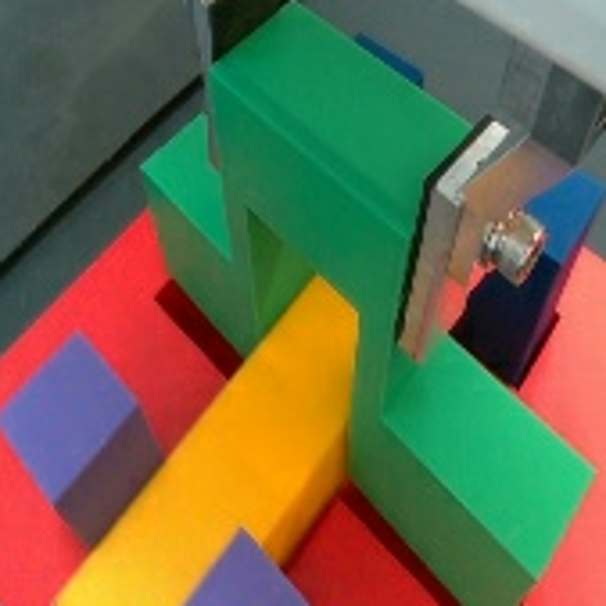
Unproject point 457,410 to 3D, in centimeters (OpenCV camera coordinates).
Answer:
(4.4, 2.3, 16.2)

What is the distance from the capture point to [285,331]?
0.19 m

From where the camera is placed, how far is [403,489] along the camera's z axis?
171 mm

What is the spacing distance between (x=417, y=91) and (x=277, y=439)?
0.09 meters

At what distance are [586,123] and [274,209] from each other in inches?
3.15

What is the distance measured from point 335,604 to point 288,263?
8.6 centimetres

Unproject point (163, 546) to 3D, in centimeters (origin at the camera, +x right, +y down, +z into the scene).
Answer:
(-4.1, 5.4, 16.1)

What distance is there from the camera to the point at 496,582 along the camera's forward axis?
0.508 ft

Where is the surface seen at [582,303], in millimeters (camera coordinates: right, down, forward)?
(111, 0, 225)

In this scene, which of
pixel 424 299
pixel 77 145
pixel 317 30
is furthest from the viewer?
pixel 77 145

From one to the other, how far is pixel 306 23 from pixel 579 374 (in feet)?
0.46

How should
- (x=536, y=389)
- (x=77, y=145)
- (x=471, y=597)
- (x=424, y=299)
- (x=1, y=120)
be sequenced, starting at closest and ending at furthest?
(x=424, y=299)
(x=471, y=597)
(x=536, y=389)
(x=1, y=120)
(x=77, y=145)

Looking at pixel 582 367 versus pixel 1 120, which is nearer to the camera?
pixel 582 367

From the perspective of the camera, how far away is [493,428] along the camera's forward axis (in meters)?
0.16

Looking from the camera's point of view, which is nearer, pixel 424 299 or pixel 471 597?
pixel 424 299

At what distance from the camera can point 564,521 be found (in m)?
0.15

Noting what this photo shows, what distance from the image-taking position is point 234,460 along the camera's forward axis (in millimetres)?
172

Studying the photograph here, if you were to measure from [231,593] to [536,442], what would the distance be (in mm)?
90

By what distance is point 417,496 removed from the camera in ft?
0.54

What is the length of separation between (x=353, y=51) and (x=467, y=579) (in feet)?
0.39

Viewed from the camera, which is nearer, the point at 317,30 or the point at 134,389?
the point at 317,30

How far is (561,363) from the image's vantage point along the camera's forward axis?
0.21 m

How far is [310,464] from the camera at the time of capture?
17.1 cm
